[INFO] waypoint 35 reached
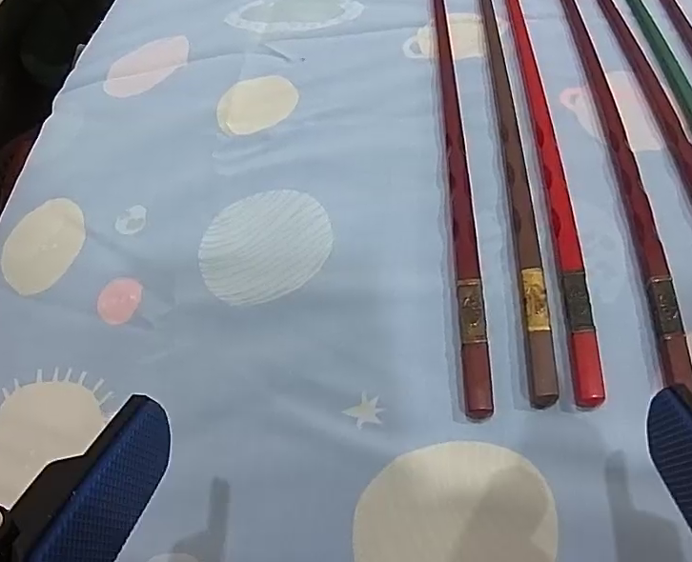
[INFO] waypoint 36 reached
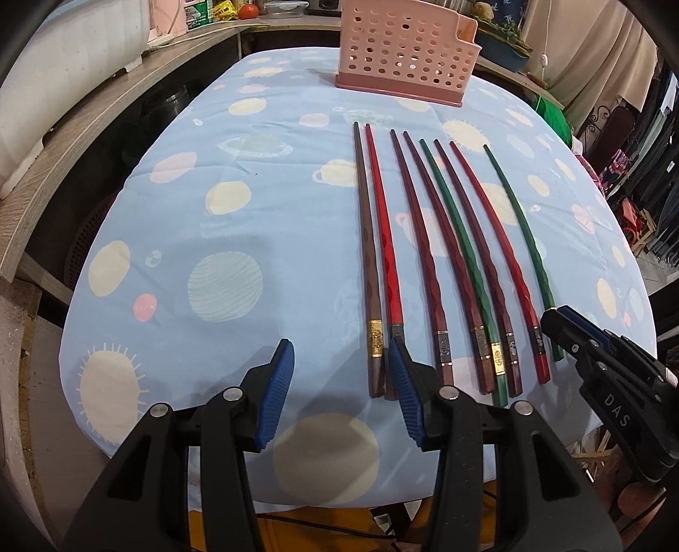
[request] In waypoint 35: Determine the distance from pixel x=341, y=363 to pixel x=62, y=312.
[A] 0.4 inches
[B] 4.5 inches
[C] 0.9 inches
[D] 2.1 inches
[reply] B
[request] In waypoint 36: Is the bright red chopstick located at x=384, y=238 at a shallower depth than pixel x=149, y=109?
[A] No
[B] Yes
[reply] B
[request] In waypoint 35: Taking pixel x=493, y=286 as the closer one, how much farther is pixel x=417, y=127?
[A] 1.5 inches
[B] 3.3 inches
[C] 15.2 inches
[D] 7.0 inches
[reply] A
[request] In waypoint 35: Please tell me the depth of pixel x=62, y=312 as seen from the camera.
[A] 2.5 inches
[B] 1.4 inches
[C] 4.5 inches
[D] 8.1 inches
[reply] D
